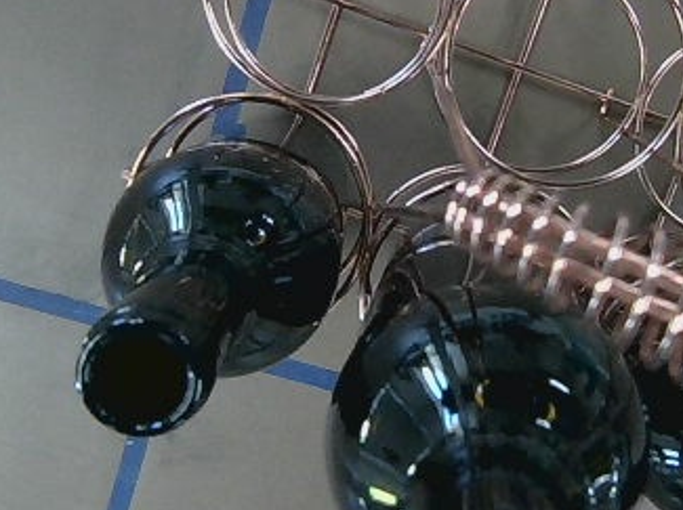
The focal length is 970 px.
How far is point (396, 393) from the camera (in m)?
0.201
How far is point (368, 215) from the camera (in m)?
0.401
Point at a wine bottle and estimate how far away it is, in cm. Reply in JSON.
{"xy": [223, 240], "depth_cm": 26.6}
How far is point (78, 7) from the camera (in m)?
0.433
